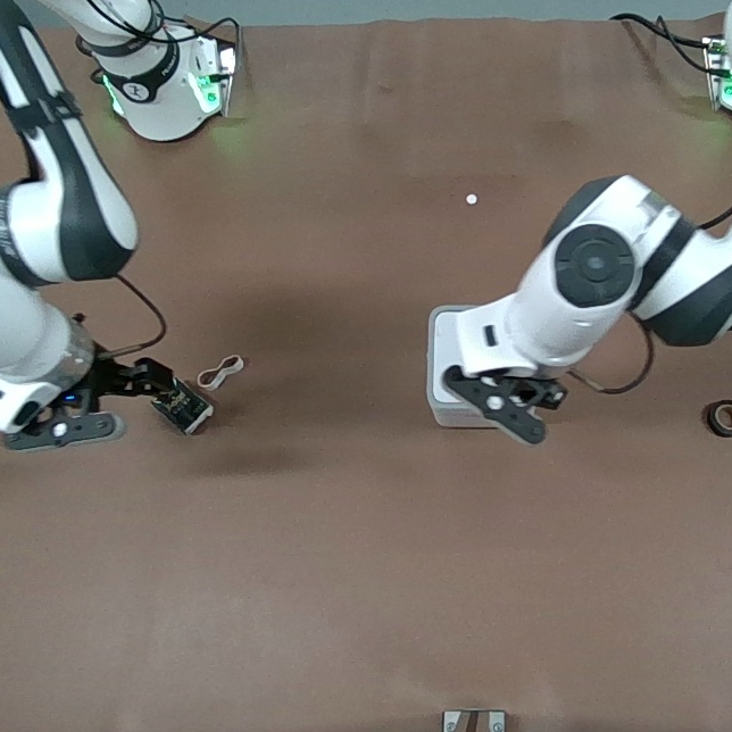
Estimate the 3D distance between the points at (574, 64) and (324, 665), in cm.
106.5
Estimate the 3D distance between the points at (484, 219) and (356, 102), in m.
0.329
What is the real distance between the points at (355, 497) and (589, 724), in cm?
43.5
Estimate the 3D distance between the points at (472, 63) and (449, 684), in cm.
102.2
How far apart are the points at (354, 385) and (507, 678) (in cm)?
46.8
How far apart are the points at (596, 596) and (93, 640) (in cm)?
68.4
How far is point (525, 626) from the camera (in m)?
1.010
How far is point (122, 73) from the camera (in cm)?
116.7
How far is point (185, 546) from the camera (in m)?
1.060
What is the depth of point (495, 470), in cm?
109.0
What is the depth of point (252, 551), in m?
1.056
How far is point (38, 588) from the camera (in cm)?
103.9
